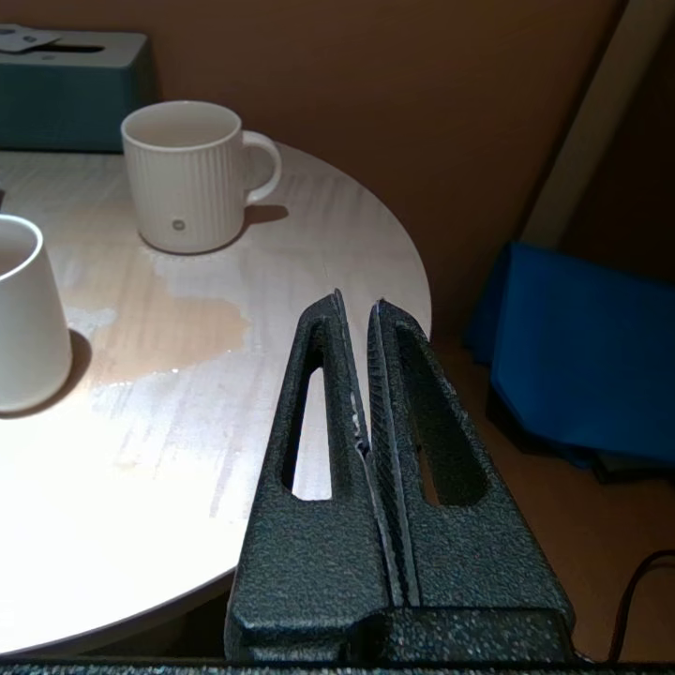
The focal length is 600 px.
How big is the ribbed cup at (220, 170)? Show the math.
Real size ≈ 13.2 cm
Endpoints: (130, 188), (282, 159)
Size in the image = √((282 − 130)² + (188 − 159)²) = 155 px
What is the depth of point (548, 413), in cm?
70.7
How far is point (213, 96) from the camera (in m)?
0.727
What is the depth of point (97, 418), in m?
0.377
